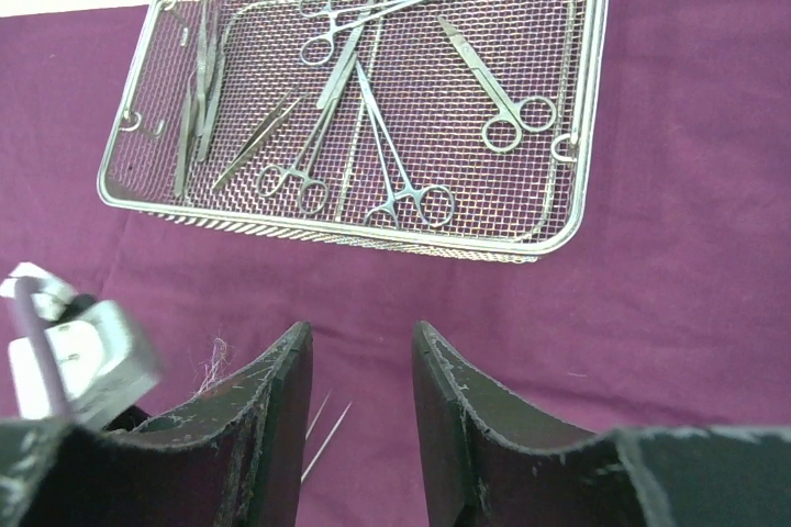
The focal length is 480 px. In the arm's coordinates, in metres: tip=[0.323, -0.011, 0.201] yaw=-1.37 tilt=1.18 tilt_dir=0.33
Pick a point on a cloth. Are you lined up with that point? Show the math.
Cloth: at (664, 326)
Where the gripper would land if lowered vertically: (449, 373)
Error right in the image ≈ 0.131 m
Error up in the image ≈ 0.023 m
Image right, in the arm's axes = (cos(yaw), sin(yaw)) = (cos(-1.37), sin(-1.37)) = (0.199, -0.980)
Image up, in the arm's axes = (-sin(yaw), cos(yaw)) = (0.980, 0.199)
Move = error right × image right + error up × image up = 0.131 × (0.199, -0.980) + 0.023 × (0.980, 0.199) = (0.049, -0.124) m
Target = tip + move = (0.323, -0.011) + (0.049, -0.124) = (0.372, -0.135) m
Length of the move = √(0.049² + (-0.124)²) = 0.133 m
Lined up (within 0.02 m)? 0.133 ≥ 0.02, so no
